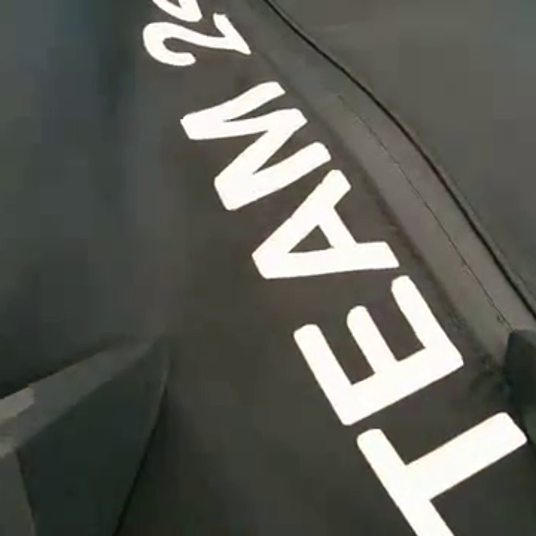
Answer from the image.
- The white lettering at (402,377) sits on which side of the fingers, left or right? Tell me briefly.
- To line up with the white lettering at (402,377), the gripper must shift right.
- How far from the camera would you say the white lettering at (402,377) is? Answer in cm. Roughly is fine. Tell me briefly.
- The camera is separated from the white lettering at (402,377) by 11 cm.
